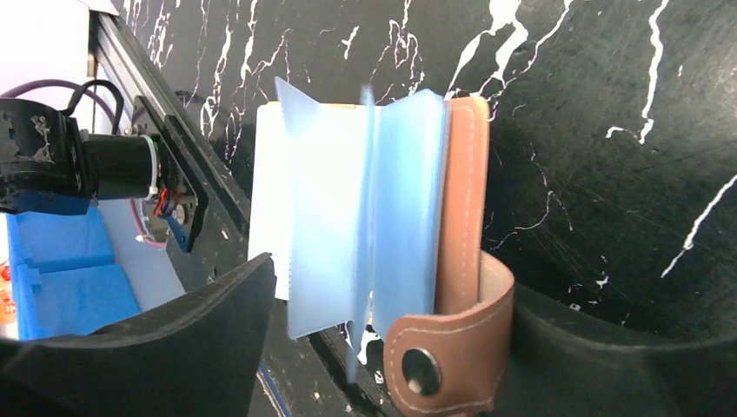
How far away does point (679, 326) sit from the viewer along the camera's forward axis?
106 mm

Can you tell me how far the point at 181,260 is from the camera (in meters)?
0.38

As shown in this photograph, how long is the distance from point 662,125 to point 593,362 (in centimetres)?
7.6

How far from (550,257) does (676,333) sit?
0.04 meters

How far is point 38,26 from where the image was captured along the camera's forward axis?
50.2 centimetres

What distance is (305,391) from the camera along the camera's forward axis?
0.25 m

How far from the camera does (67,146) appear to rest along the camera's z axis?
0.31 m

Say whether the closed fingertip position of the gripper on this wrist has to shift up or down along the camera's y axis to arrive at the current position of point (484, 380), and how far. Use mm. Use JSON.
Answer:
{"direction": "down", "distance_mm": 18}

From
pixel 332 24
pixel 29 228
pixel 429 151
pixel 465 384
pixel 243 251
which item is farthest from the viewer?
pixel 29 228

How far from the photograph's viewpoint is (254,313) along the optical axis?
0.449ft

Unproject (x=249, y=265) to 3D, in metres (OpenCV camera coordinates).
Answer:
(-0.042, 0.019, 0.133)

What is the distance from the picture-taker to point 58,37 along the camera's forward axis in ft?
1.71

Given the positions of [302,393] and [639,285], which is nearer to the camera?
[639,285]

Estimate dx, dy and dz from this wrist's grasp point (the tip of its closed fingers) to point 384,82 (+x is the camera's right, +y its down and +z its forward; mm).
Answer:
(9, -79, 24)

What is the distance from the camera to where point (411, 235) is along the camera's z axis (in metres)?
0.12

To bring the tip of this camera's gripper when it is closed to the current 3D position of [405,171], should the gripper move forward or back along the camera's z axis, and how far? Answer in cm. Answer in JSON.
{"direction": "back", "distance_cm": 3.5}

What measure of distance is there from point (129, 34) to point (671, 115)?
531mm

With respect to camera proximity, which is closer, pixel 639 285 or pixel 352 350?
pixel 639 285

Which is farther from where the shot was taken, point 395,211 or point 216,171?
point 216,171

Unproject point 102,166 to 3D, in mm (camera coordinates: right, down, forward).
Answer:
(-236, -41, 331)

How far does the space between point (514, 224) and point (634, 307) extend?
0.04 m

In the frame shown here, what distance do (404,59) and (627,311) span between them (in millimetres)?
127

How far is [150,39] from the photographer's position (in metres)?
0.39

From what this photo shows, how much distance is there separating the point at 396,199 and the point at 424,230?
15mm

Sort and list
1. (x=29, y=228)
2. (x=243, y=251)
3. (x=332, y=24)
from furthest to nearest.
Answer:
(x=29, y=228) > (x=243, y=251) > (x=332, y=24)

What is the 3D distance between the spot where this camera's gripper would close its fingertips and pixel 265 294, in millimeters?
42

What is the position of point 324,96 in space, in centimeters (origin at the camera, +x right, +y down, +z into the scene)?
(-2.4, -6.2, 20.4)
